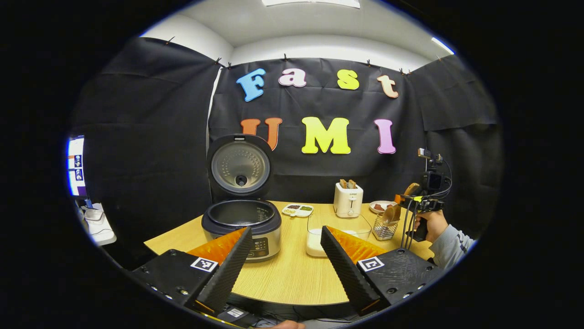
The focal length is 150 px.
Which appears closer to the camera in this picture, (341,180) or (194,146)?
(341,180)

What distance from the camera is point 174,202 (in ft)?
2.46

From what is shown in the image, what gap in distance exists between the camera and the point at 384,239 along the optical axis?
0.38m

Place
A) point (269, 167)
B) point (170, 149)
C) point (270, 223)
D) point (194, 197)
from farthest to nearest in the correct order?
point (194, 197)
point (170, 149)
point (269, 167)
point (270, 223)

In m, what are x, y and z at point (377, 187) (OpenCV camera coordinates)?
(0.593, 0.168, 0.868)

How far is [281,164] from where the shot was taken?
97.4 cm

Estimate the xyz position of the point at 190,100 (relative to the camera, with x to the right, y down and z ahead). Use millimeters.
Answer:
(-757, -562, 800)

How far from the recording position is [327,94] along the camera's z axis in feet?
3.01

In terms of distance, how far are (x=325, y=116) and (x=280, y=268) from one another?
0.98 m

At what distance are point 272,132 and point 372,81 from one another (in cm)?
93.9

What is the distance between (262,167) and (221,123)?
2.615 ft

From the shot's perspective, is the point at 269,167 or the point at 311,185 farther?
the point at 311,185

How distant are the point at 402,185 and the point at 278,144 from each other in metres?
0.93

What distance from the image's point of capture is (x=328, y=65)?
2.944 feet

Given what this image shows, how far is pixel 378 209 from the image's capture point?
0.68 m

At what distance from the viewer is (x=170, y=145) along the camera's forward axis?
718mm

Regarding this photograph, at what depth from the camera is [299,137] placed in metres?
0.96
